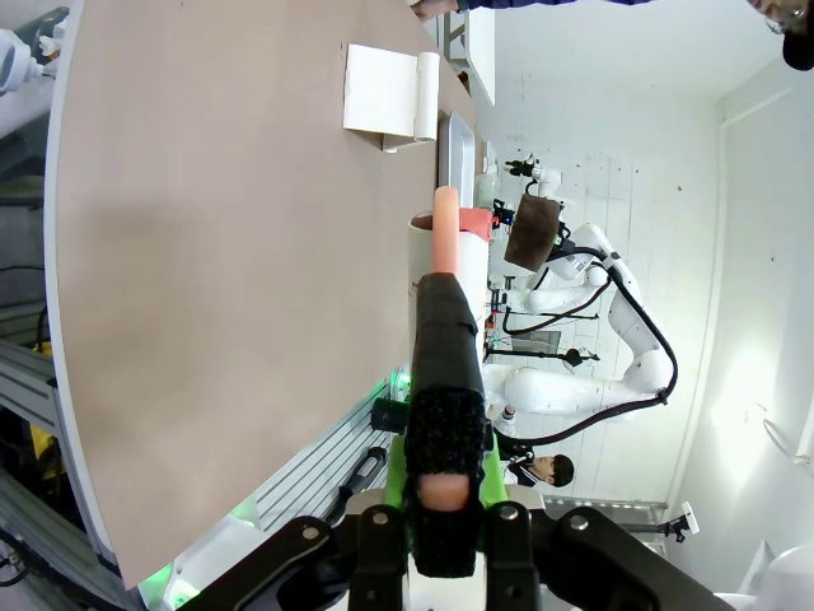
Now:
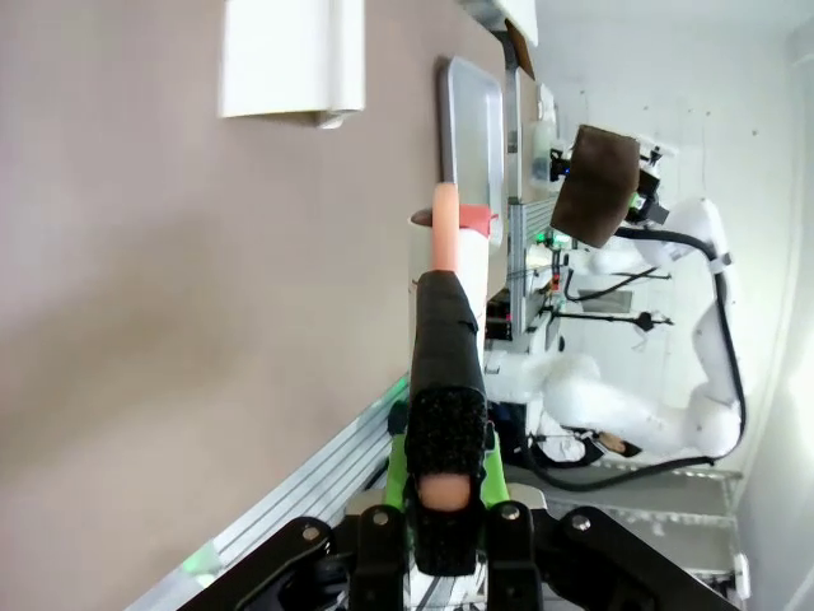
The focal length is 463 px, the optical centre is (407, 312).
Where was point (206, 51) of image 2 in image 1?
[339, 79]
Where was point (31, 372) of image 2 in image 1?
[234, 271]
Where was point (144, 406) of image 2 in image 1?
[285, 323]
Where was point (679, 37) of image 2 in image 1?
[615, 100]
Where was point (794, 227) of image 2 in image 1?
[714, 274]
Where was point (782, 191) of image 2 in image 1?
[704, 242]
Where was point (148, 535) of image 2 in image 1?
[270, 435]
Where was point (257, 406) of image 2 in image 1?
[337, 348]
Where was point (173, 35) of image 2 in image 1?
[326, 62]
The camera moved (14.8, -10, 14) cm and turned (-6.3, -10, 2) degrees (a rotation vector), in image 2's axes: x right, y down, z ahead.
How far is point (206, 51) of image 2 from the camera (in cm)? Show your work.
Match in image 1: (339, 79)
Lens distortion: too large to triangulate
Depth by eye: about 29.1 cm
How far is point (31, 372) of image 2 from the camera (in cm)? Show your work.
Match in image 1: (234, 271)
Lens distortion: too large to triangulate
Depth by eye: about 20.6 cm
